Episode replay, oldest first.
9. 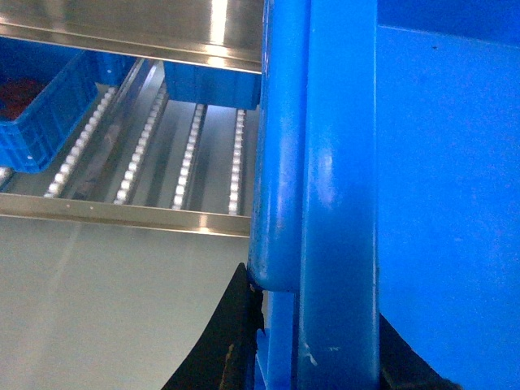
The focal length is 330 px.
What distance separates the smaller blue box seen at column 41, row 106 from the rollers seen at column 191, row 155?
15.5 in

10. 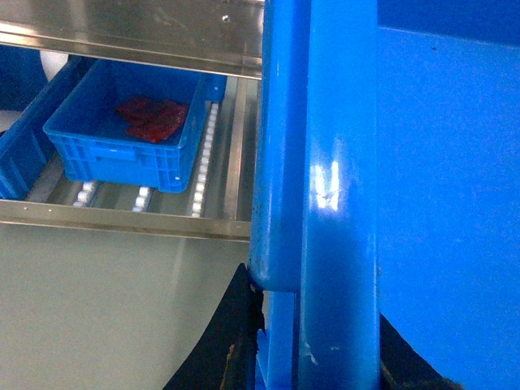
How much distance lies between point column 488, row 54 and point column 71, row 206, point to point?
34.5 in

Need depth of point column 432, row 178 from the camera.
9.4 in

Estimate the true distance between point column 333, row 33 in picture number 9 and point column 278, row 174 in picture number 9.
1.3 in

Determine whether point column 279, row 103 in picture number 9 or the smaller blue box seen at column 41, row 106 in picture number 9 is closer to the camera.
point column 279, row 103 in picture number 9

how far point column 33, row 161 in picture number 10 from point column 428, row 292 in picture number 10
37.6 in

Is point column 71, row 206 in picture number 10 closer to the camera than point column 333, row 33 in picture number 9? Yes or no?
no

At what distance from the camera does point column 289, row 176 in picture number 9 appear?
2.8 in

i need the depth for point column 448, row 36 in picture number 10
10.1 in

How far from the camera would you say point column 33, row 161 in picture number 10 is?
33.1 in

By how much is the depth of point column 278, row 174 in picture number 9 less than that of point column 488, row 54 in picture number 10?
7.5 in

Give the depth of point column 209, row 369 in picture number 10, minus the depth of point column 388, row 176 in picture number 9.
-7.0 in

